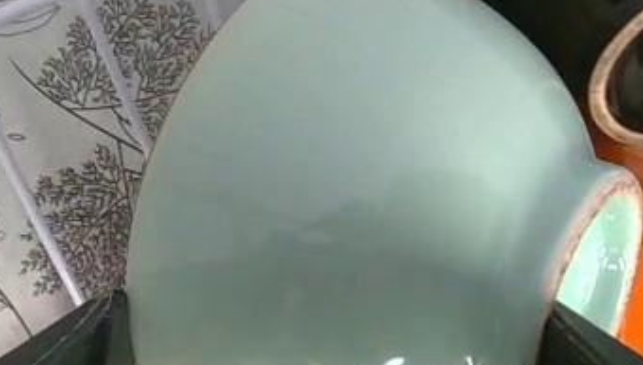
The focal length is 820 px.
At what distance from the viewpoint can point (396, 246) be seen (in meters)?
0.130

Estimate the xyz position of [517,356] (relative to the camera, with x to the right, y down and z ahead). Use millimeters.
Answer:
(33, 29, 133)

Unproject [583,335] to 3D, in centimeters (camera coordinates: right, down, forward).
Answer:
(3.9, 2.3, 11.9)

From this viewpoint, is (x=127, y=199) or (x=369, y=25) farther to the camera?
(x=127, y=199)

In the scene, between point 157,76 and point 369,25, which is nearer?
point 369,25

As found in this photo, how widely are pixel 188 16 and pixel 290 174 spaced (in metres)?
0.101

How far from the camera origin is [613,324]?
0.546ft

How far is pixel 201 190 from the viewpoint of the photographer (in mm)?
137

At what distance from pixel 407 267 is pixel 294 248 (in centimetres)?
1.8

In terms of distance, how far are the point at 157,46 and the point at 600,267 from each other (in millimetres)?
125

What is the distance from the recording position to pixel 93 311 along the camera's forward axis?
0.133 m

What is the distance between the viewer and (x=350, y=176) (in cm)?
13.2

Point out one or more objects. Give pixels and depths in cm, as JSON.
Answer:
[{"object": "tilted mint bowl", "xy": [350, 218], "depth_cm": 13.1}]

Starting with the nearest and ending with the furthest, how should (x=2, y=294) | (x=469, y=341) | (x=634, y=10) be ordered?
(x=469, y=341), (x=634, y=10), (x=2, y=294)

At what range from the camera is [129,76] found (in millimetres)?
211

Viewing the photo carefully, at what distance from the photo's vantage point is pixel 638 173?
249mm

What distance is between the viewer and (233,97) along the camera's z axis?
0.462 feet

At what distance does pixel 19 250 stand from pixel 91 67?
48 mm
